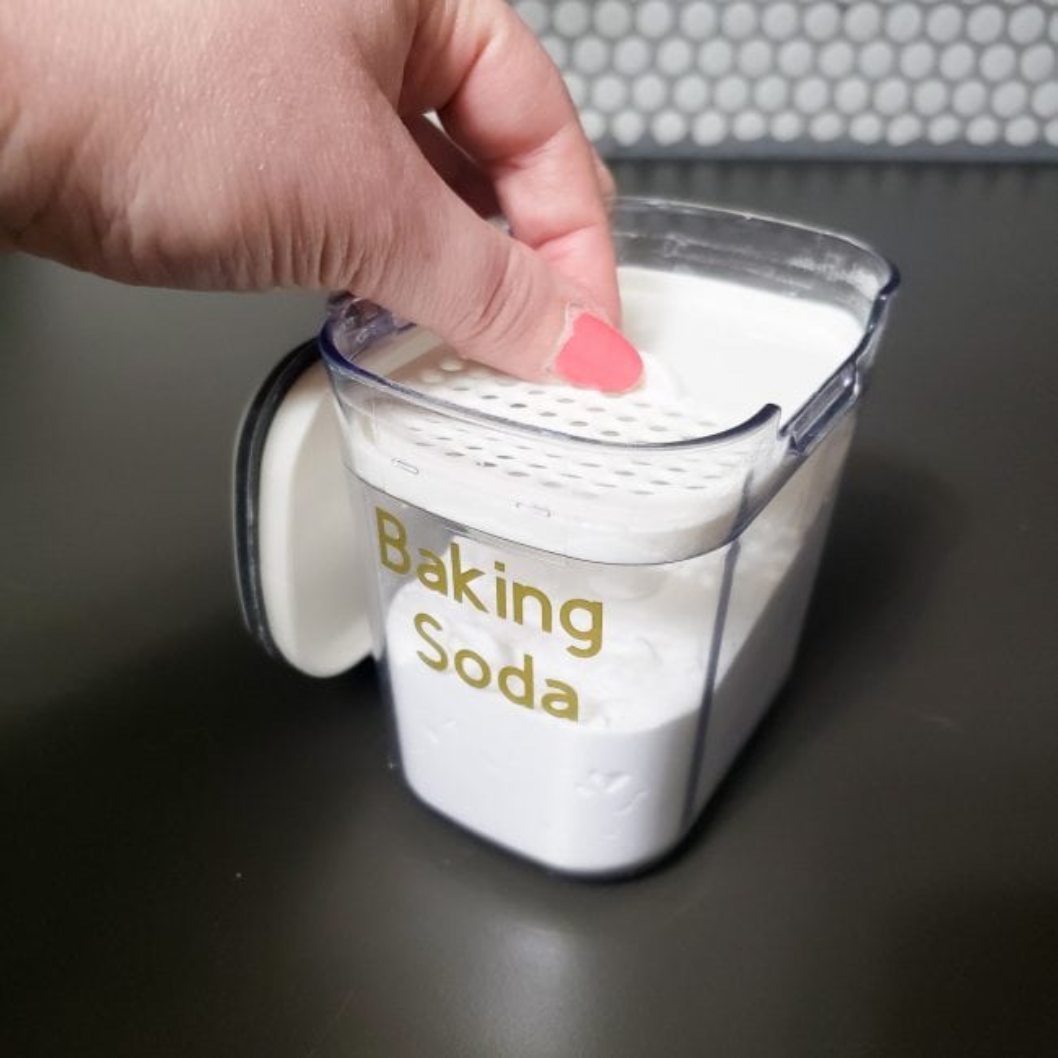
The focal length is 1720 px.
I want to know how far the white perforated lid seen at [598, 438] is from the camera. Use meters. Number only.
0.304

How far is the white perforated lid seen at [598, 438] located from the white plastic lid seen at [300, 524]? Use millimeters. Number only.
70

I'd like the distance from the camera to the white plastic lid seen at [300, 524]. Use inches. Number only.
13.4

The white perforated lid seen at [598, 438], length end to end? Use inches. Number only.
3.5

